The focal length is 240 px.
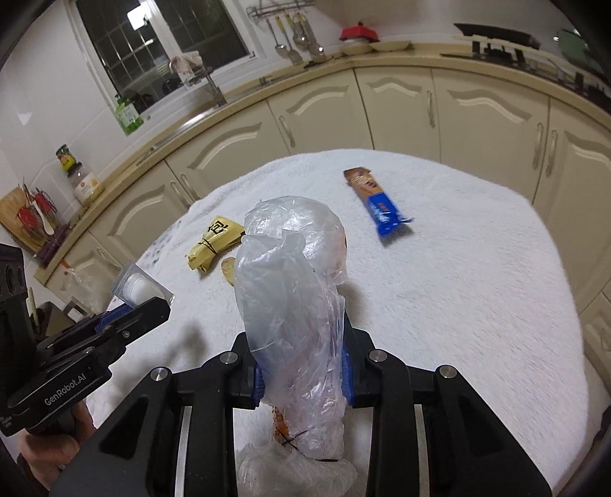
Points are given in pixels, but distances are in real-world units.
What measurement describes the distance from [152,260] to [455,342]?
0.371 meters

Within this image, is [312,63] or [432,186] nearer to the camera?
[432,186]

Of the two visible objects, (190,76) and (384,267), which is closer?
(384,267)

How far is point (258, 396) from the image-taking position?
6.9 cm

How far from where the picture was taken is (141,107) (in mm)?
933

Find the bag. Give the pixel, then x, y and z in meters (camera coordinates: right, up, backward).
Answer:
(294, 306), at (-0.002, -0.021, -0.088)

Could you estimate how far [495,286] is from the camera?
0.119 metres

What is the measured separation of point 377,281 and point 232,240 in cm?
15.7

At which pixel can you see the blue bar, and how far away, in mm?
(378, 203), 194 mm

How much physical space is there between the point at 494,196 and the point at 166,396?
26.4cm

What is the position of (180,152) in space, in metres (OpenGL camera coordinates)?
(-0.410, 0.338, -0.685)

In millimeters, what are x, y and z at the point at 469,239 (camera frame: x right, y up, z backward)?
(134, 10, -152)

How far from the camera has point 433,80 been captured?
0.509 m

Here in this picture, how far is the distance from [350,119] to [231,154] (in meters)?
0.529

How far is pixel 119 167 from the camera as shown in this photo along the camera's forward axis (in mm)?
979

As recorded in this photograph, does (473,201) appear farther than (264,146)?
No

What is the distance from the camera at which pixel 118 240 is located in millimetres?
722

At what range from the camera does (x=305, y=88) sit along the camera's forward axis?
74.2 centimetres

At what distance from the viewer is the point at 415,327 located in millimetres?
130
